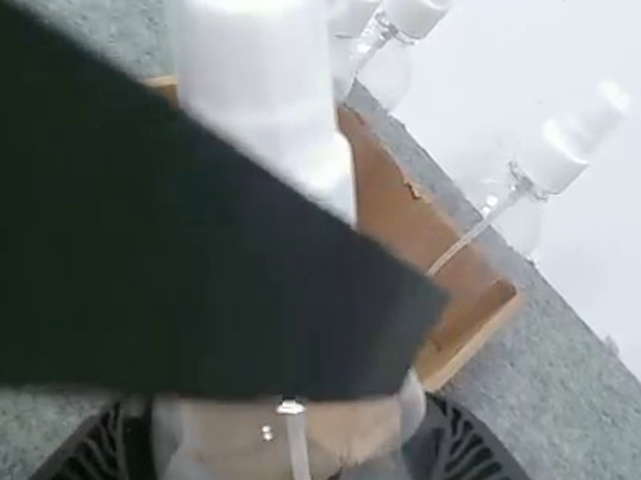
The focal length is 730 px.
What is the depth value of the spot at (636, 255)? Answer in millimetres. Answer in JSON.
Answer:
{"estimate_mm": 432}
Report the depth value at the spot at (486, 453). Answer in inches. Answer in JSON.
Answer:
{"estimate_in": 4.1}
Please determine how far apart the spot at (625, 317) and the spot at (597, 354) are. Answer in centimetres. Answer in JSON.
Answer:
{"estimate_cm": 2.9}
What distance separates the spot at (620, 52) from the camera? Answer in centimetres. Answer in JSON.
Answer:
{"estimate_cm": 41.0}
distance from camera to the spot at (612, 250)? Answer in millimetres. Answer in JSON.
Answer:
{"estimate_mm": 439}
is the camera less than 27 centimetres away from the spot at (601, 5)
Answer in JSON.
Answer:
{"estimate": false}
